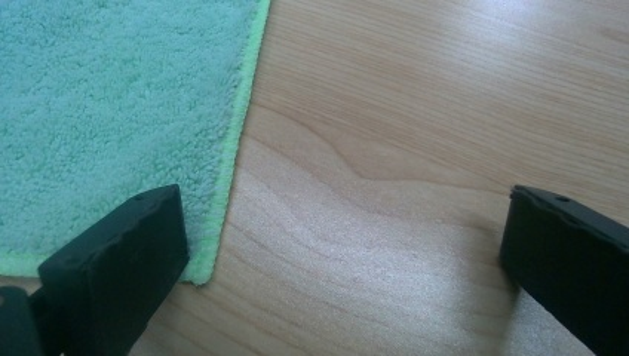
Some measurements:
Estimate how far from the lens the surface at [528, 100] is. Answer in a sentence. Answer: The distance from the camera to the surface at [528, 100] is 0.122 metres.
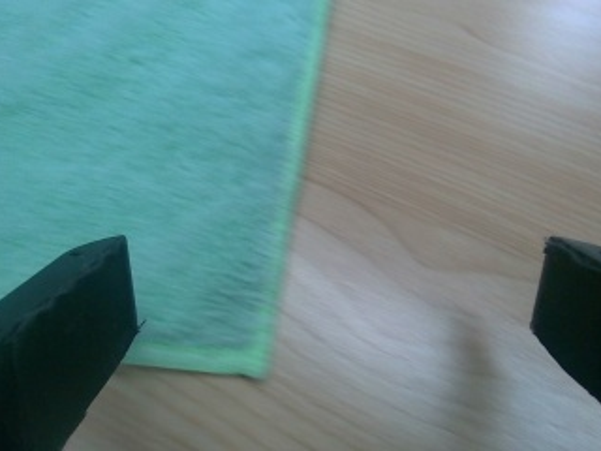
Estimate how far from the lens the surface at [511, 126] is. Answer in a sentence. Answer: The distance from the camera to the surface at [511, 126] is 0.147 metres.
